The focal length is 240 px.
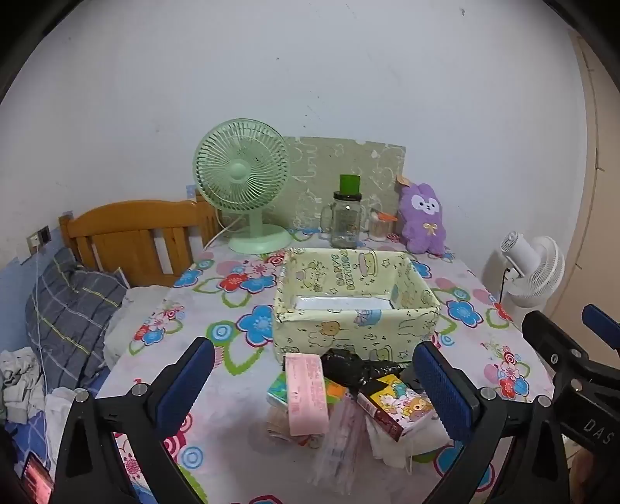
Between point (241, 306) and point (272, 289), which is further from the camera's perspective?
point (272, 289)

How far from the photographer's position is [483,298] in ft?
1.42

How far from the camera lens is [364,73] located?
504mm

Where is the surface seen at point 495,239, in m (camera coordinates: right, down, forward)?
(0.731, -0.129, 0.747)

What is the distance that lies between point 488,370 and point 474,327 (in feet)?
0.33

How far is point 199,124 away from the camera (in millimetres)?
578

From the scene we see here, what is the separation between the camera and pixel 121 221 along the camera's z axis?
695mm

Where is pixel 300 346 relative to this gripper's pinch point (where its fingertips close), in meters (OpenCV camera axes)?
(-0.014, 0.052, 0.138)

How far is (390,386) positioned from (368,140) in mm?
645

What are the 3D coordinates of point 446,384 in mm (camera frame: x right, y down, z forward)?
(50, 42, 72)

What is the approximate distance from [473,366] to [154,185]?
0.99 metres

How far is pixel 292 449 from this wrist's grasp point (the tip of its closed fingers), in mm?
167

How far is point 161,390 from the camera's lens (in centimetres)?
6.2

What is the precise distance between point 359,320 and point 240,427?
183 millimetres

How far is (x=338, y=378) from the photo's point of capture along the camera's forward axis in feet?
0.81

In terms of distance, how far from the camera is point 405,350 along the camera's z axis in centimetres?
28.3

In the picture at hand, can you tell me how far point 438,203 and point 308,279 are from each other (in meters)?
0.50

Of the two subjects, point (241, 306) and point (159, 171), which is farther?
point (159, 171)

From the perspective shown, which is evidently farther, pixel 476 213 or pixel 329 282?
pixel 476 213

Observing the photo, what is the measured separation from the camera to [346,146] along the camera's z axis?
62.7 centimetres

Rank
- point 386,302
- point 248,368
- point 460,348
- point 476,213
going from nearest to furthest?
point 248,368 < point 460,348 < point 386,302 < point 476,213

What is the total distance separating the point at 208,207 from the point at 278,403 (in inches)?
24.77

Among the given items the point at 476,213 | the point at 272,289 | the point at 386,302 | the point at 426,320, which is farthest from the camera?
the point at 476,213

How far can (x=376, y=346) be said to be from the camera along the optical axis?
0.28m

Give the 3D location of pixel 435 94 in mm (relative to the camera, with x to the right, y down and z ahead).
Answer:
(383, -550, 516)

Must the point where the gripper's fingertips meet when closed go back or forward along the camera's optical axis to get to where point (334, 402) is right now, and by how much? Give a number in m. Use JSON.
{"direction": "forward", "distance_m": 0.101}

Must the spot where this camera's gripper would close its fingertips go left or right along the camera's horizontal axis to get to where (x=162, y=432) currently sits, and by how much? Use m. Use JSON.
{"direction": "left", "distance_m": 0.048}
